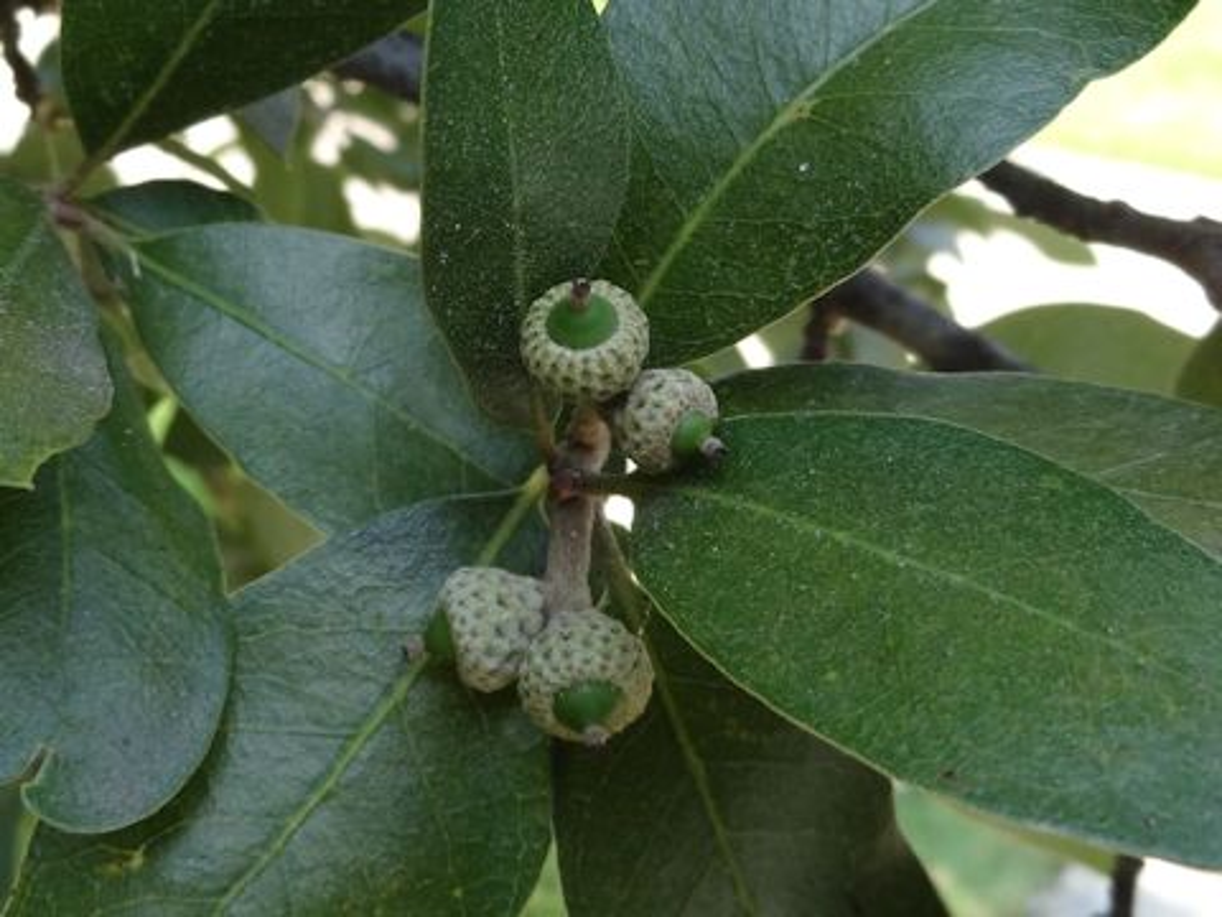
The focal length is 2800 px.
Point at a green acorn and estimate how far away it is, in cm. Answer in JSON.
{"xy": [586, 678], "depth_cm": 25.5}
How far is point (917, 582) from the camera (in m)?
0.24
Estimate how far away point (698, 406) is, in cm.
25.9
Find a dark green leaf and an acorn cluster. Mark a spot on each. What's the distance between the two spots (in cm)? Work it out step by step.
Dark green leaf: pixel (314, 368), depth ~ 28.5 cm
Acorn cluster: pixel (512, 607), depth ~ 26.2 cm
Gap across the image ~ 3.1 cm
Depth gap = 28.5 - 26.2 = 2.3 cm
Distance = sqrt(gap across the image**2 + depth gap**2) = sqrt(3.1**2 + 2.3**2) = 3.9 cm
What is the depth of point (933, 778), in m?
0.23
